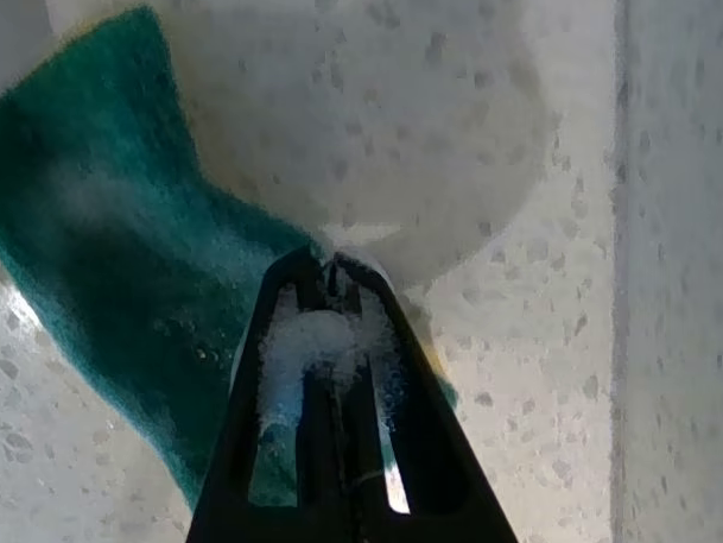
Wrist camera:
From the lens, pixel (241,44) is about 0.13 metres away.
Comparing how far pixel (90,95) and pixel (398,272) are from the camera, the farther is pixel (398,272).
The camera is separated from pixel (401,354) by 0.11 metres.
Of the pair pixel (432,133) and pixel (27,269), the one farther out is pixel (432,133).
